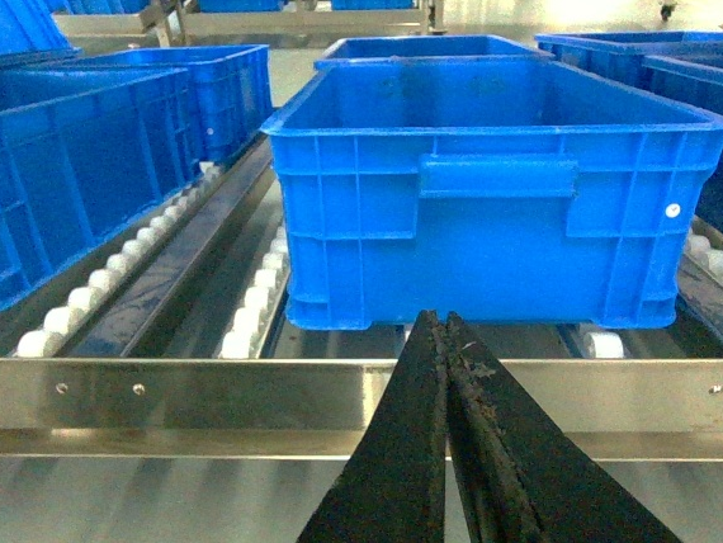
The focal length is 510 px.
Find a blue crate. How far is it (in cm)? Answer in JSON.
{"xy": [473, 188], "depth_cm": 33.5}
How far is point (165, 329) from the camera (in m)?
0.430
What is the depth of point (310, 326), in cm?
40.2
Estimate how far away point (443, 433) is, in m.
0.076
